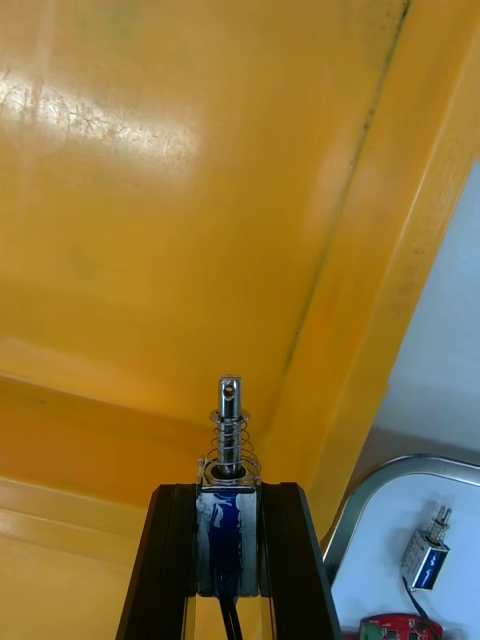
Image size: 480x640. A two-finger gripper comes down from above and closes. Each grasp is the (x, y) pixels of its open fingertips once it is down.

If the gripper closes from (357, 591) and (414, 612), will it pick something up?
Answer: No

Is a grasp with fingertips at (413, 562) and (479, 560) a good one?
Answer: No

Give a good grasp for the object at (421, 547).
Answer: [[396, 536], [453, 550]]

